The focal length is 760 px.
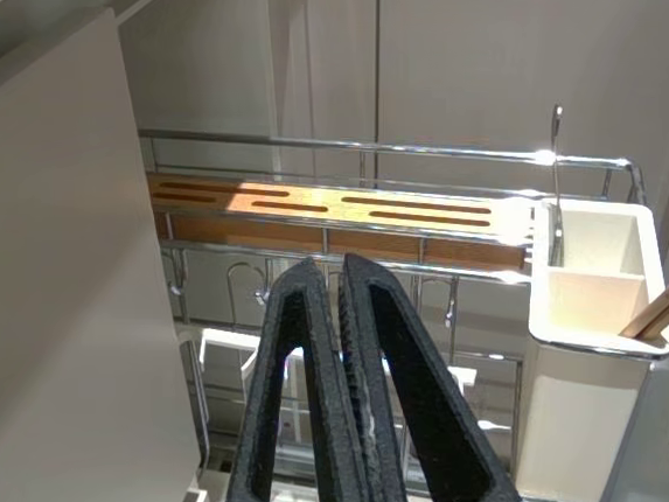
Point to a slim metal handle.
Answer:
(555,160)

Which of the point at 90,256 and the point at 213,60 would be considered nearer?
the point at 90,256

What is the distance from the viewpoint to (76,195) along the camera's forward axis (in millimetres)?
345

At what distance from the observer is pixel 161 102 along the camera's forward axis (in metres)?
0.714

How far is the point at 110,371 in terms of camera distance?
1.288 feet

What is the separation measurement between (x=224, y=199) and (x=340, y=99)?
0.210 meters

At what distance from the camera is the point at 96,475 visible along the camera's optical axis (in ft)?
1.264

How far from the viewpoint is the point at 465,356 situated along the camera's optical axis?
913 mm

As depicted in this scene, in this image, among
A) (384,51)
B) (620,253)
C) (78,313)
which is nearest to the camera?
(78,313)

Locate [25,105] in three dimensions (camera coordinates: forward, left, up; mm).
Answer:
(298, 124, 58)

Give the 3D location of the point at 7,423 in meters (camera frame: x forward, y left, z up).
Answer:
(0.299, 0.136, -0.071)

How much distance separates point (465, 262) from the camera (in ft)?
1.906

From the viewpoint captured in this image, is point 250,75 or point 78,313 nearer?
point 78,313

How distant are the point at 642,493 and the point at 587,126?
1.094 ft

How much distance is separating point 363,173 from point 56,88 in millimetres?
499

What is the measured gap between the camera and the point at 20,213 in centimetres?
29.9

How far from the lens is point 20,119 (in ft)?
0.968

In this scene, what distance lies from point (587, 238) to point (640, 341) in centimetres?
14.5
